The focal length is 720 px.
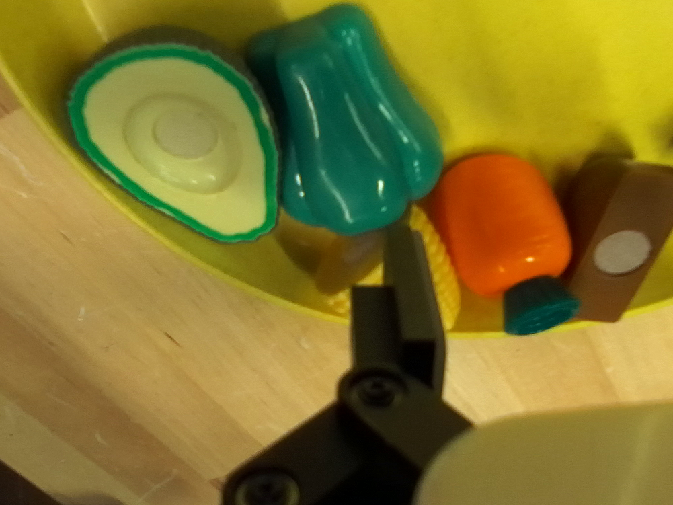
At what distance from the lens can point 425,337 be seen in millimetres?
108

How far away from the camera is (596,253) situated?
197 millimetres

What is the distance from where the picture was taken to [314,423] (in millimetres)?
105

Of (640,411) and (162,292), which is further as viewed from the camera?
(162,292)

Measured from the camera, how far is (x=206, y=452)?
0.998 feet

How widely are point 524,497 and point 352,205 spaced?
0.125 metres

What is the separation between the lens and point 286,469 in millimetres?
96

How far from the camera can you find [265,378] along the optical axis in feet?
0.900

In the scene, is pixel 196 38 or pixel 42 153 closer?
pixel 196 38

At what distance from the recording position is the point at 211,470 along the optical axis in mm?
313

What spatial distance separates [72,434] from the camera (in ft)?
0.967

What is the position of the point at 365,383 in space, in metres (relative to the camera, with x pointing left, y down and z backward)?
(-0.004, 0.019, -0.104)

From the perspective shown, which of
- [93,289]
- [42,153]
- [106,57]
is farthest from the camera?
[93,289]

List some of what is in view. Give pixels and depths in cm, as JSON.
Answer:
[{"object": "teal pepper", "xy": [357, 128], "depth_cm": 17.9}]

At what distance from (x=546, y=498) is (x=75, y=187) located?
0.602ft

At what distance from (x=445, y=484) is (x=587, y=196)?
0.476 feet

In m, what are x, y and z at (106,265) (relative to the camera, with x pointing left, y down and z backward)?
(0.076, 0.004, -0.236)

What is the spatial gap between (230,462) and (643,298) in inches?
7.25
